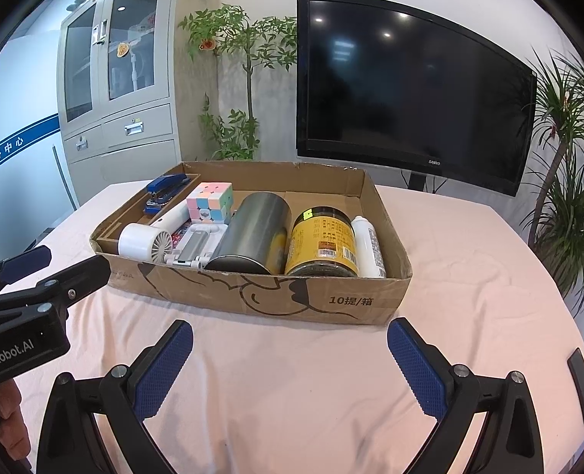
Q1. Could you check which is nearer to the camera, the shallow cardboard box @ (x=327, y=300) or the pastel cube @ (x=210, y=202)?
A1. The shallow cardboard box

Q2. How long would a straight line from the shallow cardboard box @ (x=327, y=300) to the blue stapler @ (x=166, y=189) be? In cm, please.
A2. 35.5 cm

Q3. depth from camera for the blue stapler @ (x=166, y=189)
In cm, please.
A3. 39.1 cm

